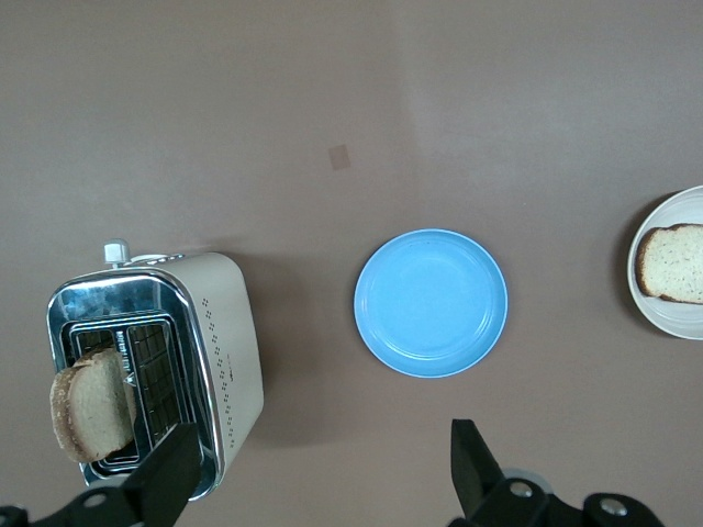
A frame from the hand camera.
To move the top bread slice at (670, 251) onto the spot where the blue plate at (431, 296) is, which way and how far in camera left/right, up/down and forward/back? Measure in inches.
left by 12.0, down by 2.3, forward by 1.0

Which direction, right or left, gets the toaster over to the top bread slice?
right

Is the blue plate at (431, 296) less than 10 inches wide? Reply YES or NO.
YES

